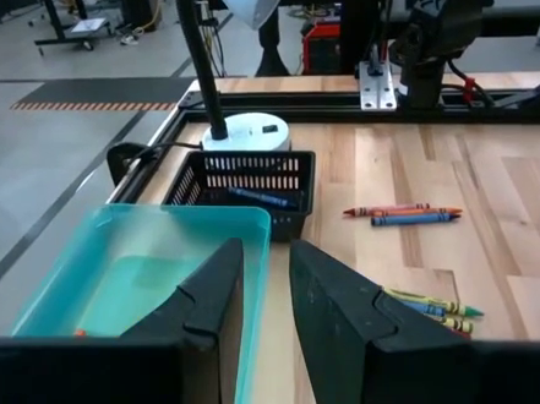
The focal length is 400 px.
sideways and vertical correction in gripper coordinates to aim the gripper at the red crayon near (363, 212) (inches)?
5.3 right / 4.7 down
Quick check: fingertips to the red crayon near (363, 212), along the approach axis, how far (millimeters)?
307
